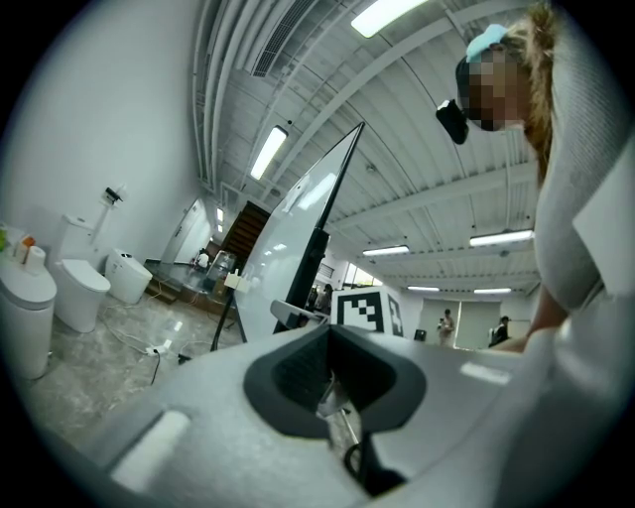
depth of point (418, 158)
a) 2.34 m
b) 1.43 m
b)

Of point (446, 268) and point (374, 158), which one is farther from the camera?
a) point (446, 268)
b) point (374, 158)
a)

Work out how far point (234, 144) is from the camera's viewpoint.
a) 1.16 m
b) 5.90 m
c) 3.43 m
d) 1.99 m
d)

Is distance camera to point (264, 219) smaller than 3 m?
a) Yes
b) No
b)

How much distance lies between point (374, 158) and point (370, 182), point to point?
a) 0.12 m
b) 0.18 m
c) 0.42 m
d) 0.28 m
c)

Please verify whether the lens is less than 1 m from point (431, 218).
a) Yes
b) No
b)

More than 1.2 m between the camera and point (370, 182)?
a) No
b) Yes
b)

